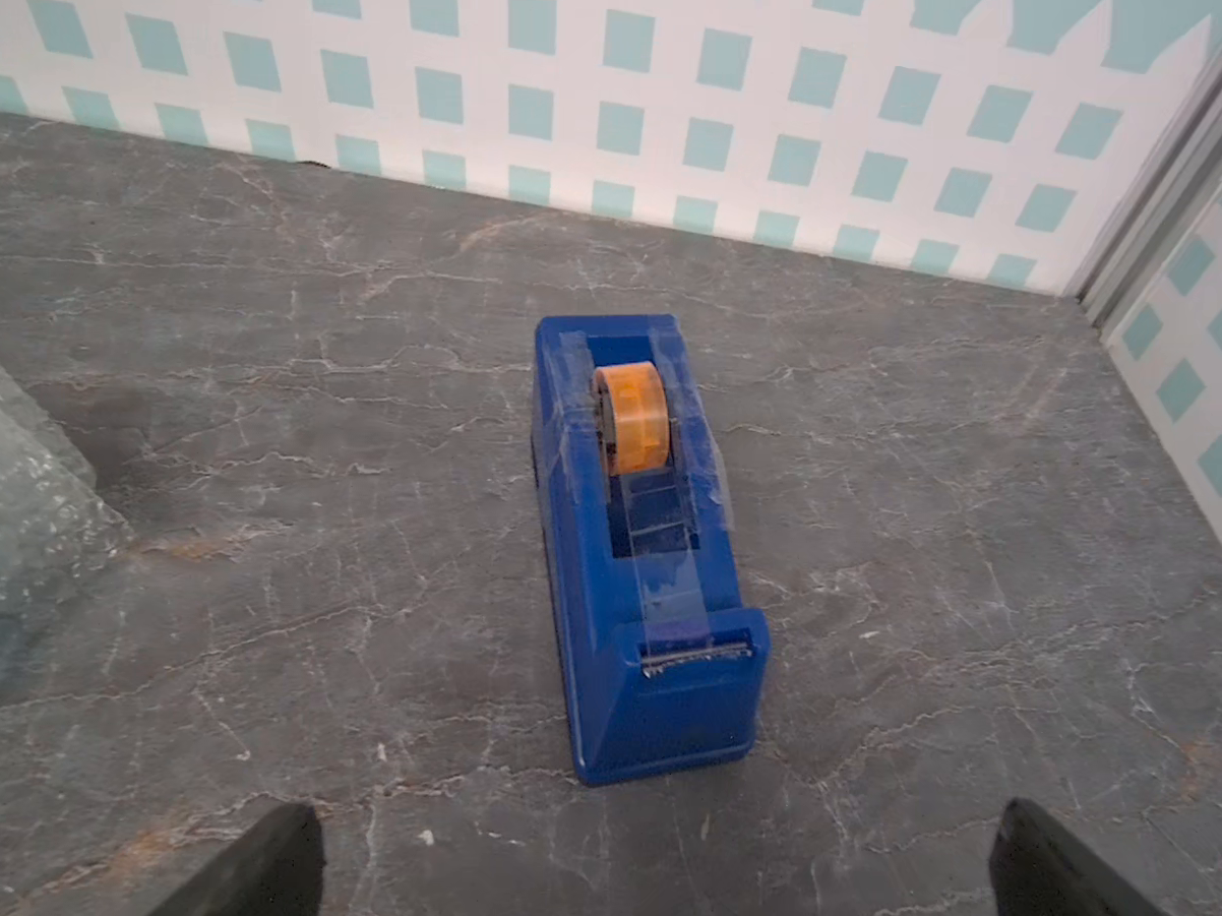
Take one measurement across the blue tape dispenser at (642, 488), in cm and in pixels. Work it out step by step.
Real span ~ 16.0 cm
Endpoints: (619, 316), (680, 769)
Span in pixels = sqrt((680 - 619)**2 + (769 - 316)**2) = 457 px
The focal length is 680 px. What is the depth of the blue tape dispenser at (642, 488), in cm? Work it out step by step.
Distance from the camera = focal length * real span / span in pixels = 680 * 16.0 / 457 = 23.8 cm
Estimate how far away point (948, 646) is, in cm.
28.1
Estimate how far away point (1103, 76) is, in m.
0.422
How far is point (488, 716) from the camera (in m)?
0.233
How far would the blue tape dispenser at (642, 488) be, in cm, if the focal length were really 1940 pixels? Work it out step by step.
Distance from the camera = focal length * real span / span in pixels = 1940 * 16.0 / 457 = 67.9 cm
